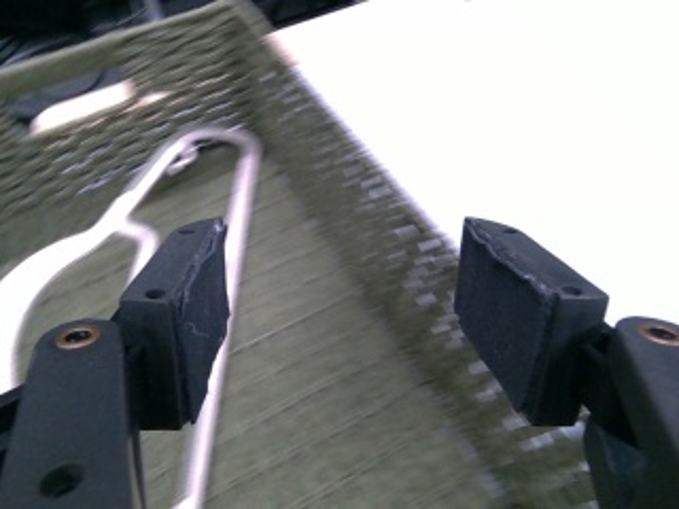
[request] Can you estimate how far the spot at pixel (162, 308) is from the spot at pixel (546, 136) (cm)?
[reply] 42.3 centimeters
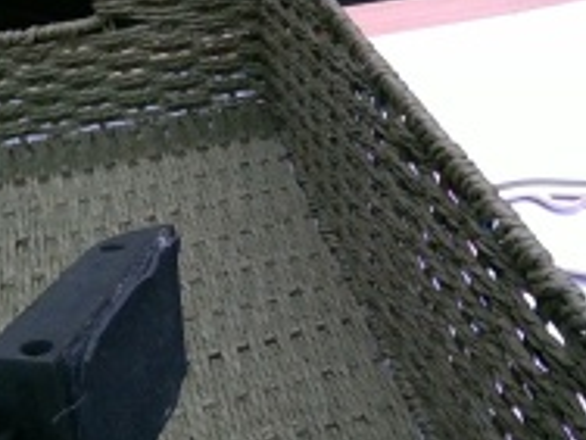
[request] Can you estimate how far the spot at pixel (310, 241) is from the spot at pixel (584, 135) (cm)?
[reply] 19.7 centimeters
